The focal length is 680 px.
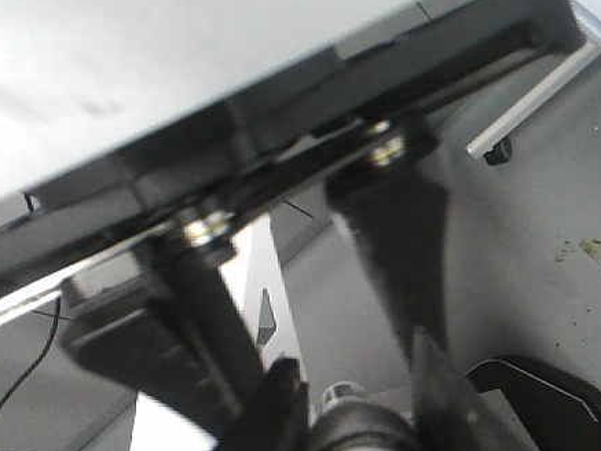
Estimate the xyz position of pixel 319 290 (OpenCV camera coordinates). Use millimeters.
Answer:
(38, 129, 1333)

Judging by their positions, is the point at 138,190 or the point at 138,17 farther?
the point at 138,190

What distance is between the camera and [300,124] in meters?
0.122

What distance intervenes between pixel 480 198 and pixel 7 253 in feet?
3.686

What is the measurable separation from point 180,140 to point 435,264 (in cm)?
6.6

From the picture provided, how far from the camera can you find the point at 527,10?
13.9cm

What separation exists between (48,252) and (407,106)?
7.7 centimetres

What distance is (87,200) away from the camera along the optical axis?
0.131 meters

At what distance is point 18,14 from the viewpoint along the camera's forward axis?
0.205 feet

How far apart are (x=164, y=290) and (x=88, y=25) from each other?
0.083 m

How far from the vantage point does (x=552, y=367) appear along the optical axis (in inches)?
39.92

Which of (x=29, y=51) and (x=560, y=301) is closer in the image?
(x=29, y=51)

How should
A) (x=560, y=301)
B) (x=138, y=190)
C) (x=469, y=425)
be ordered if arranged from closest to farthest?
(x=469, y=425) → (x=138, y=190) → (x=560, y=301)

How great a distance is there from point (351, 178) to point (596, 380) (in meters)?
0.981

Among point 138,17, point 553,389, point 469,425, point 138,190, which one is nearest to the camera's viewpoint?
point 138,17

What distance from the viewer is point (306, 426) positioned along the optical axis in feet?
0.318

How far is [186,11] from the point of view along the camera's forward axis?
65mm

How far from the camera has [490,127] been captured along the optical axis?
3.866 ft

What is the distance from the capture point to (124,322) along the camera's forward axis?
0.460 ft

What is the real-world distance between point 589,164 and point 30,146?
1.147 metres

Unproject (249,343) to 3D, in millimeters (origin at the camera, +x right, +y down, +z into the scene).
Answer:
(-11, 27, 155)

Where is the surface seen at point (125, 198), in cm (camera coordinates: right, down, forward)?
(-3.2, -0.5, 12.8)
